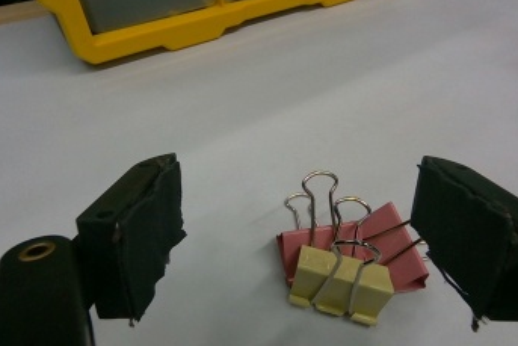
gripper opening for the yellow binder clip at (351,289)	1.6 inches
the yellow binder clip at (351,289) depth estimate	5.7 inches
